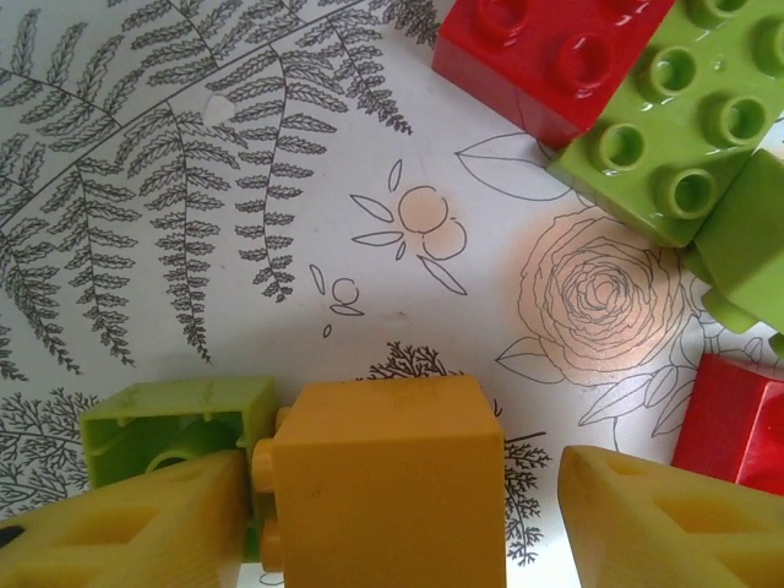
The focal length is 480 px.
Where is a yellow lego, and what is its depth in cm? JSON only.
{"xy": [382, 471], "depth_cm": 7.3}
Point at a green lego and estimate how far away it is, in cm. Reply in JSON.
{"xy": [698, 103], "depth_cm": 9.0}
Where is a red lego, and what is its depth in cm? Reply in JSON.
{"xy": [545, 61], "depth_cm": 8.2}
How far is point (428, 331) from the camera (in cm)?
10.7
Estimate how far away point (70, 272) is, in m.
0.11
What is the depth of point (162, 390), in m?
0.10
